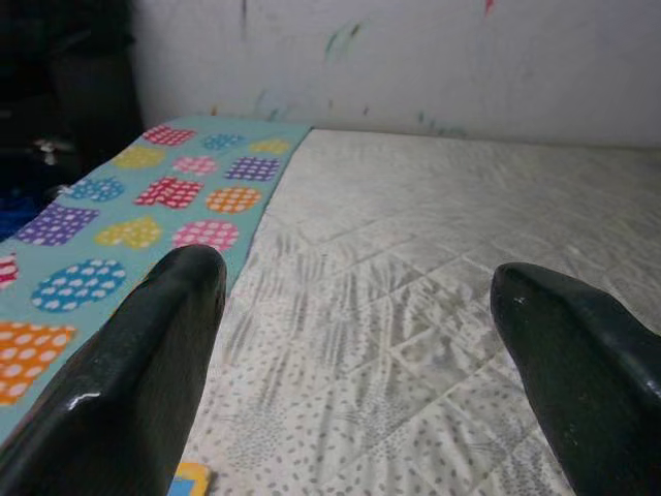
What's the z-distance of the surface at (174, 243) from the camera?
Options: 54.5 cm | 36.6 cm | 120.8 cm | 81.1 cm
81.1 cm
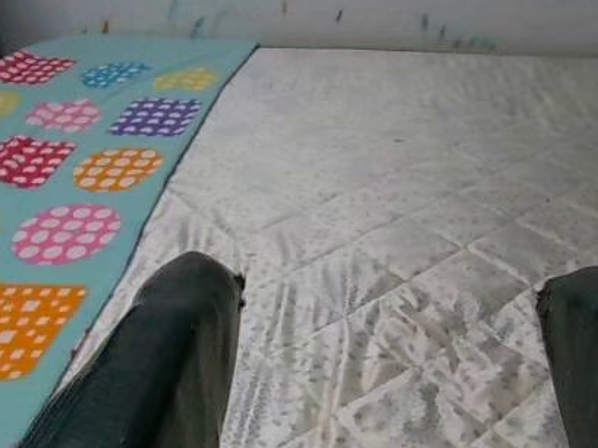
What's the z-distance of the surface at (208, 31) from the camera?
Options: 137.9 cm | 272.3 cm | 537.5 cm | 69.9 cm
137.9 cm
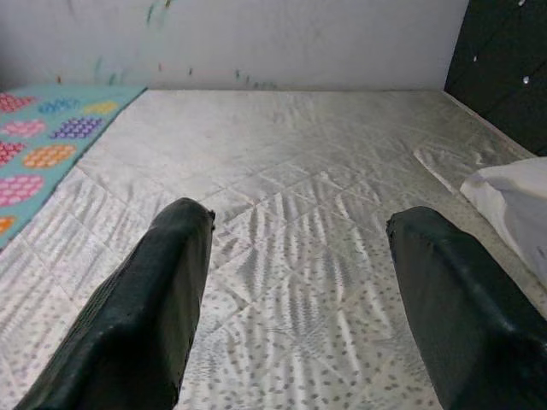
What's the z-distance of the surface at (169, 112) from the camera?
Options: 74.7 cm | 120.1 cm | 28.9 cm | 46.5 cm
120.1 cm
